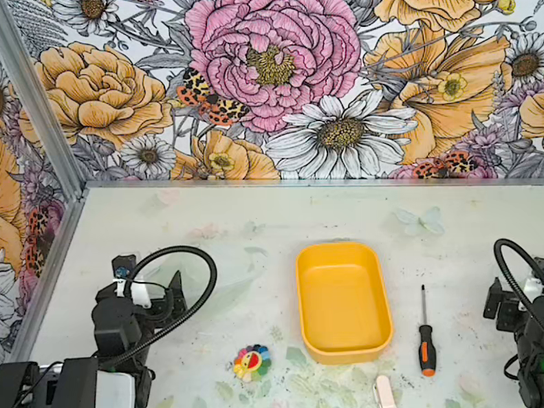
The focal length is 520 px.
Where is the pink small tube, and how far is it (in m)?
(385, 395), 0.881 m
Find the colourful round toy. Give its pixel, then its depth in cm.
(252, 363), 93.0 cm
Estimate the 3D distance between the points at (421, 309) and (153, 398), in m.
0.522
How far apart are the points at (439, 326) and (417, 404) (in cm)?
16.0
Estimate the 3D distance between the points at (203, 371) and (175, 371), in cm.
5.0
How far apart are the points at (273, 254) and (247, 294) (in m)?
0.117
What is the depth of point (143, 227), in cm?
116.1
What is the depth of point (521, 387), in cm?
74.9
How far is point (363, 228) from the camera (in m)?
1.159
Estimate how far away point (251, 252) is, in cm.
111.3
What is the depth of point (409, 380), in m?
0.926
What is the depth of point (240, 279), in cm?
108.1
